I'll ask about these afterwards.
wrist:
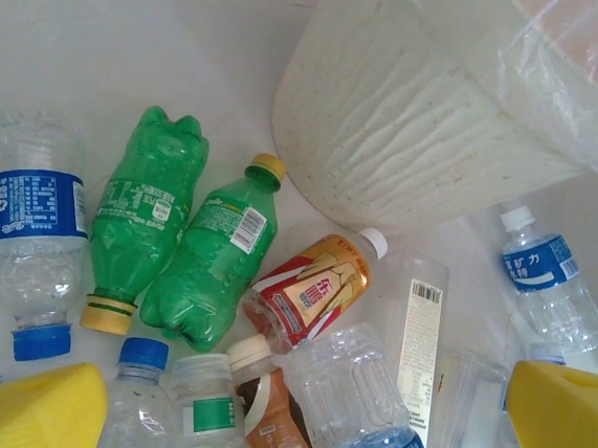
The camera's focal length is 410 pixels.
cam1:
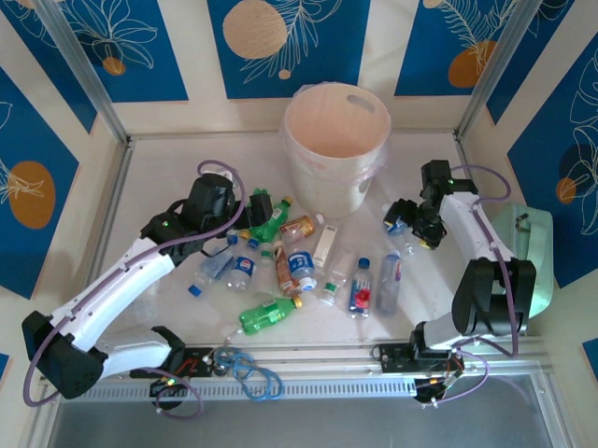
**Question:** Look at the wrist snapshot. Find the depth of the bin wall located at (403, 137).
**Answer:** 26.5 cm.

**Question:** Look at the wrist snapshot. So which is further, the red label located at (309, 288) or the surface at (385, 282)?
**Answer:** The surface at (385, 282).

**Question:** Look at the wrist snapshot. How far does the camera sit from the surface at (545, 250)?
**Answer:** 43.1 cm.

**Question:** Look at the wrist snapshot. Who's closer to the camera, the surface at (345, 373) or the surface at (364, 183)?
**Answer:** The surface at (345, 373).

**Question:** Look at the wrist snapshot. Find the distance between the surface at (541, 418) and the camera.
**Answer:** 8.1 cm.

